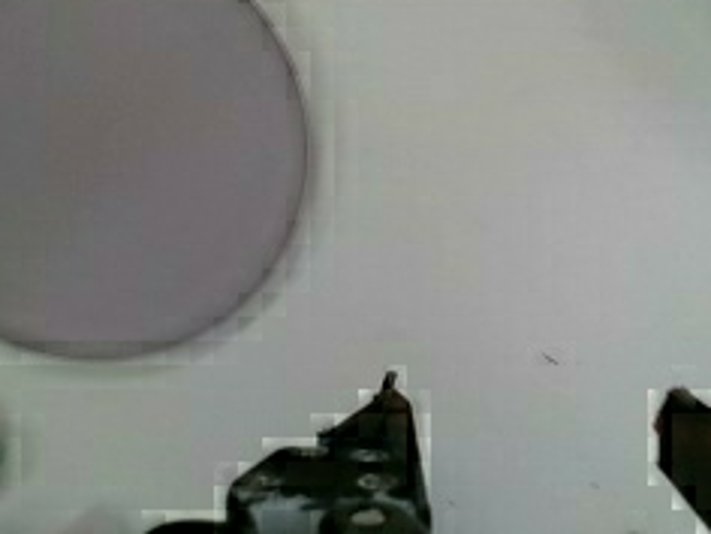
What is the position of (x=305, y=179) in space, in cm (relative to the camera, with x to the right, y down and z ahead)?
(-2.9, -5.2, 55.2)

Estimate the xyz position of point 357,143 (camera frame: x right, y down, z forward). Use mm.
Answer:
(1, -74, 555)

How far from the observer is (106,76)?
0.52m

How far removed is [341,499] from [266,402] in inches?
17.30

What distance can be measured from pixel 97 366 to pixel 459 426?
21.6 centimetres

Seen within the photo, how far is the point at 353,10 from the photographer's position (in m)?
0.56

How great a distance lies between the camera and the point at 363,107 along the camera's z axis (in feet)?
1.82

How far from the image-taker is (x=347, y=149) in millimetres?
555

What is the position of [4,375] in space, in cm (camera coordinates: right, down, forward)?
(-20.7, 6.4, 55.2)

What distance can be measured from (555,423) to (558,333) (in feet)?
0.17

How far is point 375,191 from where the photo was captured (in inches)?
21.78

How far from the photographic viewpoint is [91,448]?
0.55 metres

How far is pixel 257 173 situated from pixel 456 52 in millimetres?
140

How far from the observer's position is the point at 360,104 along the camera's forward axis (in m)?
0.56

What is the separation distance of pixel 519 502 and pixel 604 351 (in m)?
0.10

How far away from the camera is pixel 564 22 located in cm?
55.2

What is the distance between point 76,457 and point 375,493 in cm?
46.9

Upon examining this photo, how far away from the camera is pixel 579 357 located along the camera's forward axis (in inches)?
21.50
